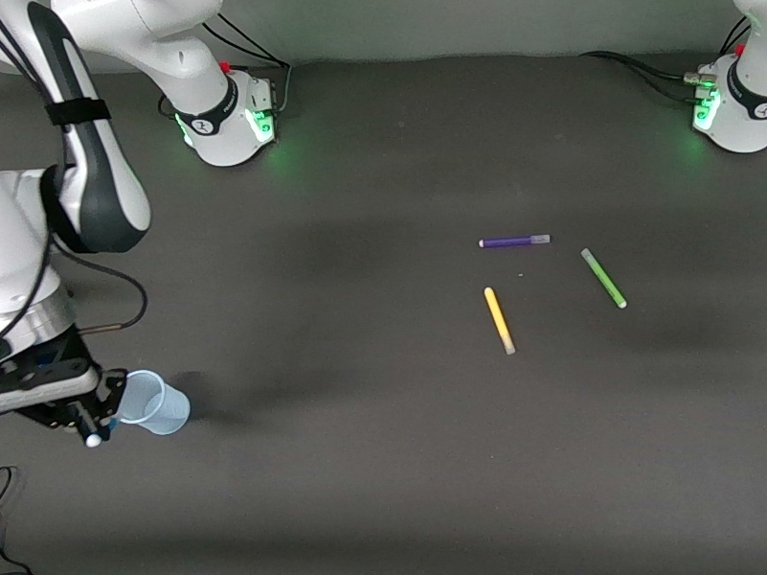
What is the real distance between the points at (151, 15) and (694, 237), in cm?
97.5
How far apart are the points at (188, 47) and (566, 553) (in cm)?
104.4
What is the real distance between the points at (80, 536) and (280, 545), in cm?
33.1
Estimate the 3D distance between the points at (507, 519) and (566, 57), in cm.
95.4
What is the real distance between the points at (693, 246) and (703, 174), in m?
0.159
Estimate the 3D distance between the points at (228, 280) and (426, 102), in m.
0.539
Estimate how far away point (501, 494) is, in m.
1.021
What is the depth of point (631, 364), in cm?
108.5
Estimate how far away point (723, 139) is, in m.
1.214
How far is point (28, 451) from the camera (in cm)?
108.0
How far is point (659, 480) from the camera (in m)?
1.016
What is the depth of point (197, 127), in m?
1.164
